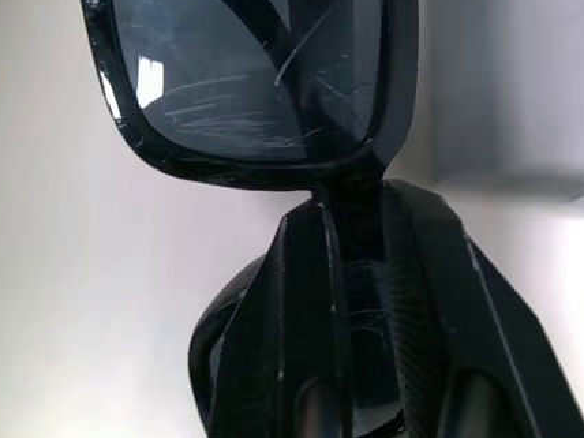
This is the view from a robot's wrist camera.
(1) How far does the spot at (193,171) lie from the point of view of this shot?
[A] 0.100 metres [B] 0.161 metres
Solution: A
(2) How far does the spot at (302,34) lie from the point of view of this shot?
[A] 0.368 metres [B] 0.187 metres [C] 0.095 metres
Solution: C
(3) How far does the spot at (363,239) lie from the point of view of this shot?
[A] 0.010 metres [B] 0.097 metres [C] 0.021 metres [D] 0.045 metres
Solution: B
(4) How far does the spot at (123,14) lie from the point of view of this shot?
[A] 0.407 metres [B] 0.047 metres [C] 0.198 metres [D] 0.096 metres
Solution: D
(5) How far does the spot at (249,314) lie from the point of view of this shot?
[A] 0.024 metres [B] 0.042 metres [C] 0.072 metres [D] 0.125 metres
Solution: C
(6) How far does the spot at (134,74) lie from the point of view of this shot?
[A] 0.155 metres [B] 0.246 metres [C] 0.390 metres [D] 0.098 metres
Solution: D
